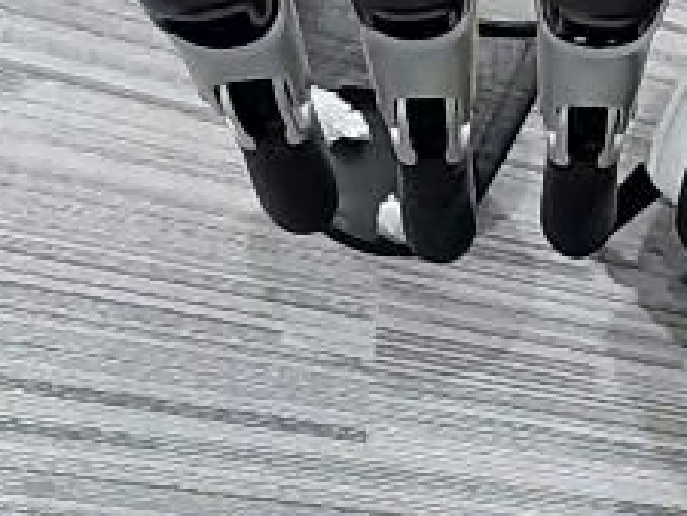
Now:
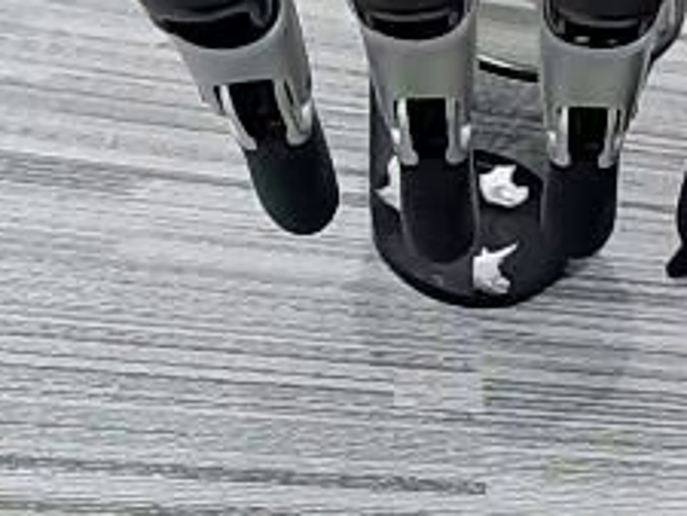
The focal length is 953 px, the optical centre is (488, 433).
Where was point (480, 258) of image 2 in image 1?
[386, 204]
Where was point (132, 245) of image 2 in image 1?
[15, 147]
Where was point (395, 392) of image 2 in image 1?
[284, 330]
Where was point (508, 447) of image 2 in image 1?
[394, 397]
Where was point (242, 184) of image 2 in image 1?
[142, 97]
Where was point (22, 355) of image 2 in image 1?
out of view
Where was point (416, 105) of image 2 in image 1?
on the gripper
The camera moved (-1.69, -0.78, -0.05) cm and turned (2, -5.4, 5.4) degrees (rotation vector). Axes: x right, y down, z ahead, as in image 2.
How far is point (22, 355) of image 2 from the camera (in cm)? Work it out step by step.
In image 1: out of view, so can't triangulate
Depth ≈ 58.5 cm
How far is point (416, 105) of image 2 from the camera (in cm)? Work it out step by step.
In image 1: it moves with the camera, so can't triangulate
Depth ≈ 16.6 cm
